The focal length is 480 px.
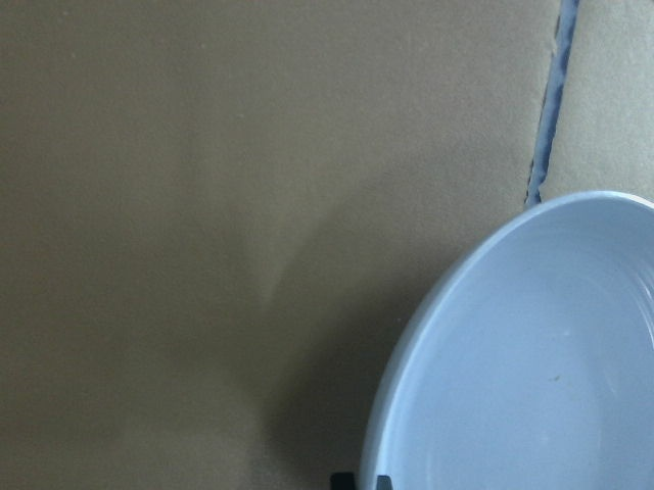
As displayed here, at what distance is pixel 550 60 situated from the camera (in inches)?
7.82

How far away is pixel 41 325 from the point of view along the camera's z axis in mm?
135

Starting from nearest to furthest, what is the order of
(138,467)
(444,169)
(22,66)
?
(22,66)
(138,467)
(444,169)

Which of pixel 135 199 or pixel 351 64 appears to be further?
pixel 351 64

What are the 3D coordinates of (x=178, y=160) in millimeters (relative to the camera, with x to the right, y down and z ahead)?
(-45, -26, 144)

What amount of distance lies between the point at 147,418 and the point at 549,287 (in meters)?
0.162

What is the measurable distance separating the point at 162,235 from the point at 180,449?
71 millimetres

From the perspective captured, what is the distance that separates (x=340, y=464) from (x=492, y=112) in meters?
0.150

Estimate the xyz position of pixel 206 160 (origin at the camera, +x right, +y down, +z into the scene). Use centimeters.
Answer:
(-3.7, -2.7, 14.8)

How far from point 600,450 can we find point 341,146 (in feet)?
0.601

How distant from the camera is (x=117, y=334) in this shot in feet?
0.472

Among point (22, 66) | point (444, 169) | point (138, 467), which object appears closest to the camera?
point (22, 66)

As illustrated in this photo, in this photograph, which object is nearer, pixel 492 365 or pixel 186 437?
pixel 186 437

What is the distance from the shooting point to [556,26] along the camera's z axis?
0.647ft

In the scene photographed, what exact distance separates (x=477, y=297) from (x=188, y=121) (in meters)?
0.123

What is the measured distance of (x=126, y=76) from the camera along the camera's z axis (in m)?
0.135

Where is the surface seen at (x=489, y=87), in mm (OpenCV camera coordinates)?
(64, -63, 188)

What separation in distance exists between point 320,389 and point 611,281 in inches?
5.43

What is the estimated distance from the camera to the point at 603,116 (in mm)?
215

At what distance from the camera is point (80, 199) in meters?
0.135

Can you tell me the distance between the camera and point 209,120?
0.480ft

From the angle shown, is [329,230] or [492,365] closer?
[329,230]

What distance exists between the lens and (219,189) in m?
0.150
